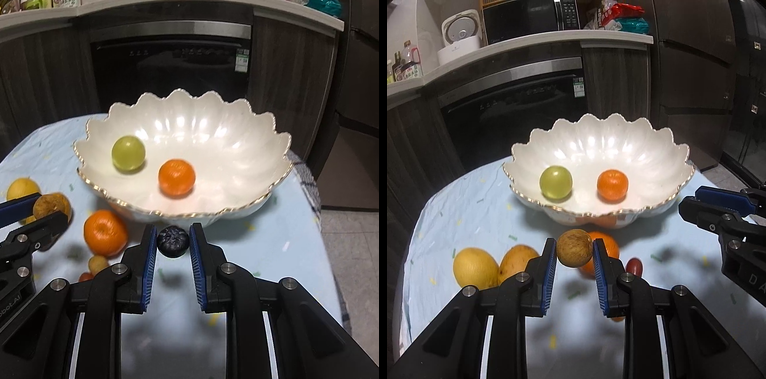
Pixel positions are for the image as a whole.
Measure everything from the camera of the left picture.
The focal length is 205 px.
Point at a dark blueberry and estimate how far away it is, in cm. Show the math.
Location: (173, 241)
Edges: (168, 257), (178, 226)
Apparent span = √((178 − 168)² + (257 − 226)²) = 33 px
Real span ≈ 2.0 cm
Depth = focal length × real span ÷ apparent span = 205 × 2.0 ÷ 33 = 12.4 cm
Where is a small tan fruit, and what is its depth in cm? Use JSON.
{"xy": [98, 262], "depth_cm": 17.3}
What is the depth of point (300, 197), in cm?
23.6
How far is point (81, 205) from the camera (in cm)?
25.1
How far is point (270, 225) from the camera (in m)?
0.214
